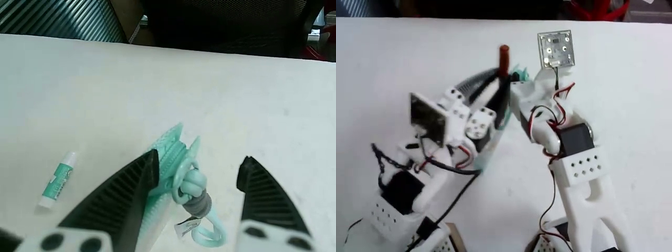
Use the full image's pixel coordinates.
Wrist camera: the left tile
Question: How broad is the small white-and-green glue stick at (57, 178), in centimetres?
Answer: About 2 cm.

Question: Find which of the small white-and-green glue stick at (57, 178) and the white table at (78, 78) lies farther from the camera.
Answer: Probably the white table.

